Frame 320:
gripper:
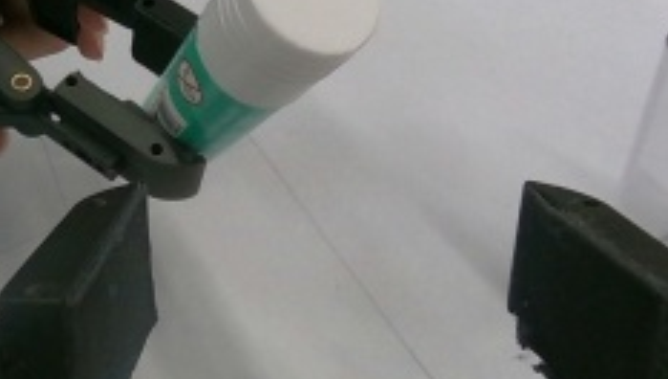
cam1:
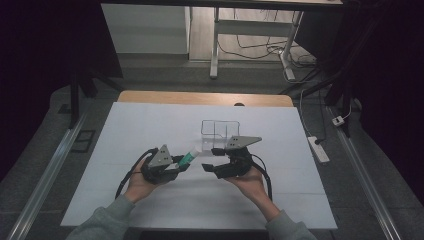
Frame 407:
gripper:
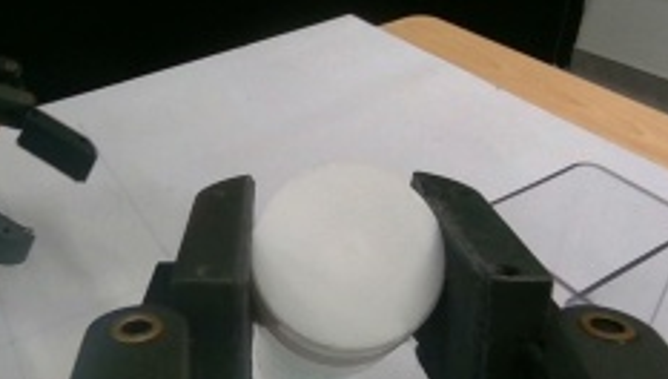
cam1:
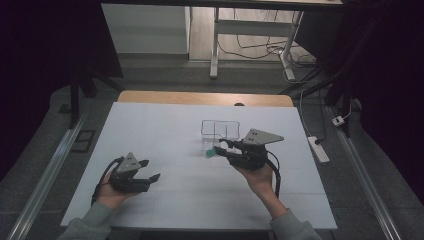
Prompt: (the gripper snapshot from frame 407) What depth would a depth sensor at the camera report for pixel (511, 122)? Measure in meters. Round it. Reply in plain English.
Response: The depth is 0.46 metres.

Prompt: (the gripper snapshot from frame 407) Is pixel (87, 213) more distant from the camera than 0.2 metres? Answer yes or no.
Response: yes

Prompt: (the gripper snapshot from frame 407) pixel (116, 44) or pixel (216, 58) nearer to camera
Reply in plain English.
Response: Pixel (216, 58).

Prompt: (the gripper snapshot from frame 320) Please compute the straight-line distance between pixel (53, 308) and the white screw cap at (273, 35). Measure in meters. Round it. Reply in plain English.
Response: I get 0.06 metres.

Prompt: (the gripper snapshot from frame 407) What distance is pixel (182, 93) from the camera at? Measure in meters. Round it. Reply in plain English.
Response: 0.50 metres.

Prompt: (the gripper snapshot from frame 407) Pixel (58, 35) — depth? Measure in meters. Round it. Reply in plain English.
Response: About 0.89 metres.

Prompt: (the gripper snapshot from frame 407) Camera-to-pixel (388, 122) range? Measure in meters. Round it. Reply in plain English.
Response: About 0.47 metres.

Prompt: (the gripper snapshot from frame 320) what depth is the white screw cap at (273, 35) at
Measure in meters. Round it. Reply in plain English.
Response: I'd say 0.10 metres.

